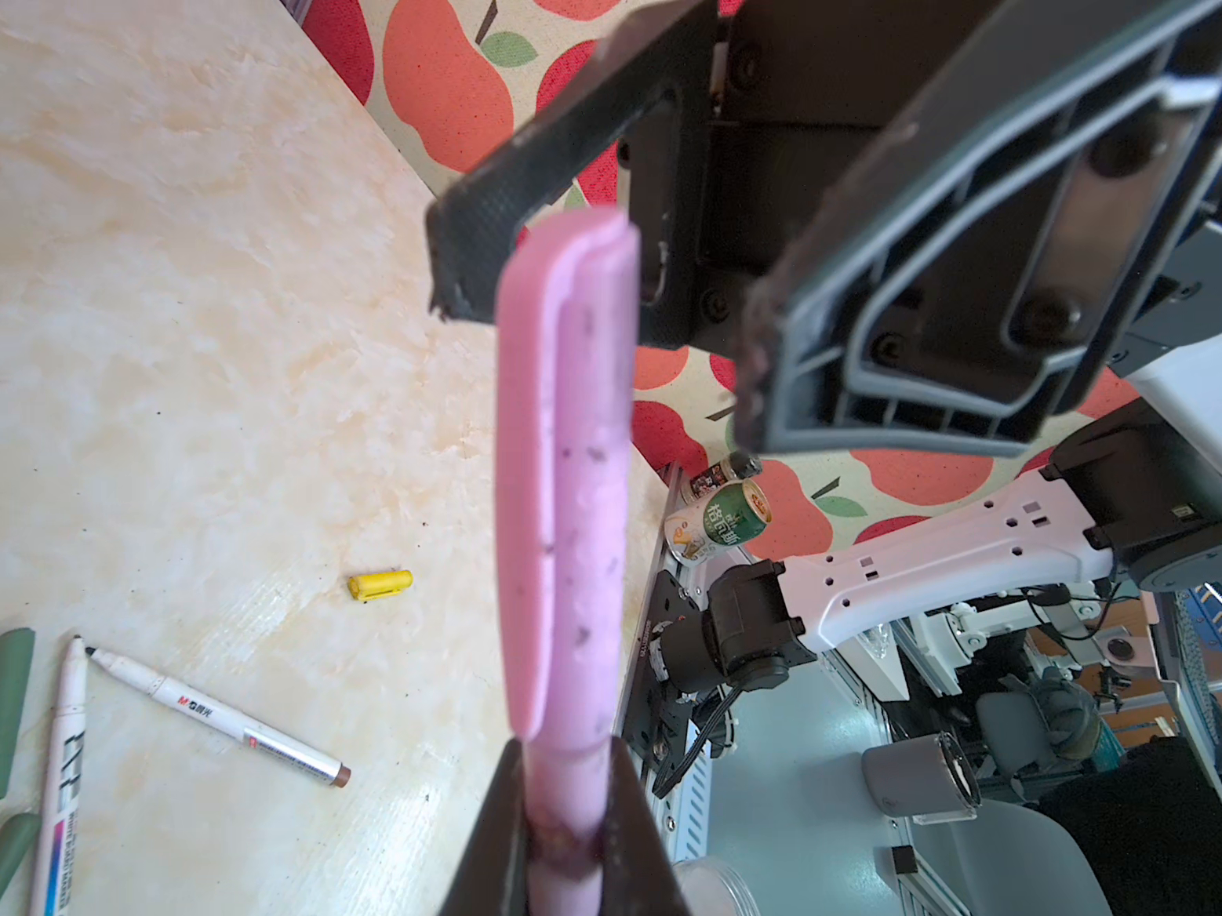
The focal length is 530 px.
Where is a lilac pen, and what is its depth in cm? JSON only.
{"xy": [554, 472], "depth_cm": 5.2}
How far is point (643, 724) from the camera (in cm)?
45.4
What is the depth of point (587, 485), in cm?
5.4
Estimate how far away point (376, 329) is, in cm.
45.2
